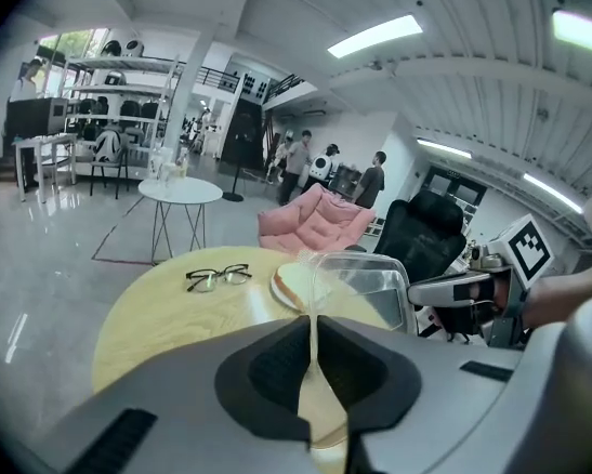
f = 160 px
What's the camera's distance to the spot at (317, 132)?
Roughly 4.07 m.

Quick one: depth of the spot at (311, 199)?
Roughly 1.41 m.

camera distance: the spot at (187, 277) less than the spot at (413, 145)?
Yes.

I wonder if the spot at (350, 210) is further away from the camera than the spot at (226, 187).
No.

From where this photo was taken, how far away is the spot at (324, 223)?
Roughly 1.39 m.

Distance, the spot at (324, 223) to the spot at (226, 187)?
Roughly 2.47 m.

